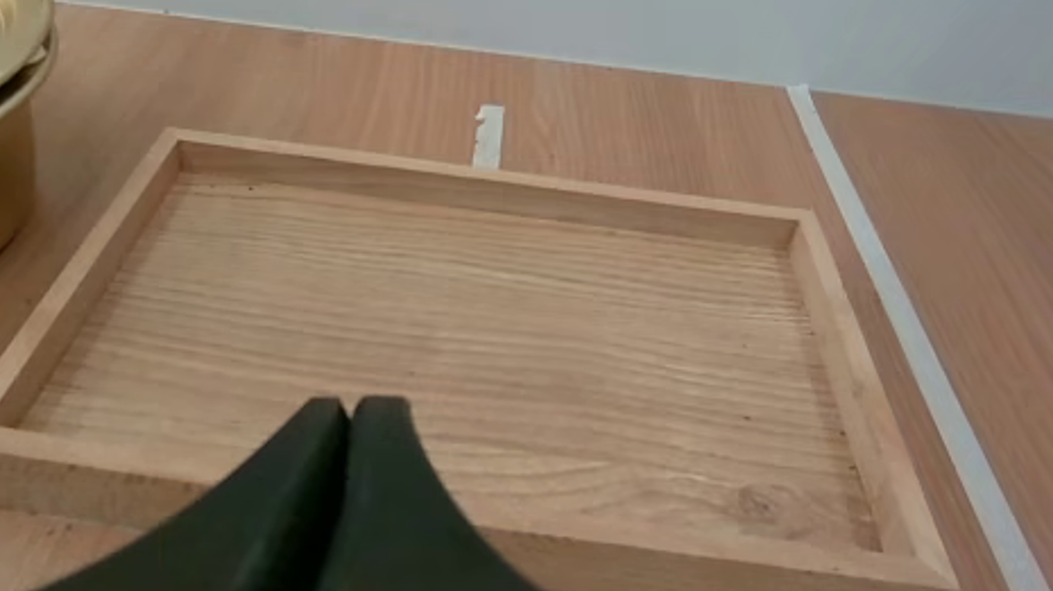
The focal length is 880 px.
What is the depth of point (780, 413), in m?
0.277
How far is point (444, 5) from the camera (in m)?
0.472
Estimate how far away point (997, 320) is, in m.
0.335
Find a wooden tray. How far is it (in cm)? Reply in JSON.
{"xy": [474, 304], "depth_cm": 30.7}
